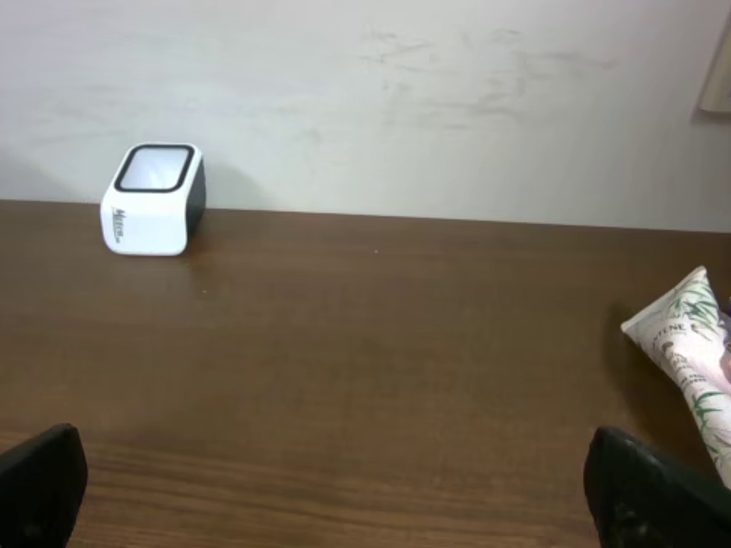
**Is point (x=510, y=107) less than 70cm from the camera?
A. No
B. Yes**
B

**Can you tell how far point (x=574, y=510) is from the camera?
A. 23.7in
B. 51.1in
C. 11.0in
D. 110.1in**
C

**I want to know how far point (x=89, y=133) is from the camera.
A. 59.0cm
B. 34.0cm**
A

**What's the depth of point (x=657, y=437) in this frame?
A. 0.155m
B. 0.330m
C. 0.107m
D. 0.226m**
B

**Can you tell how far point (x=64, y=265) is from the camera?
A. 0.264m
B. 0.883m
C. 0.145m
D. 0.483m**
D

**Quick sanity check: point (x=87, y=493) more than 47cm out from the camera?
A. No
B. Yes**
A

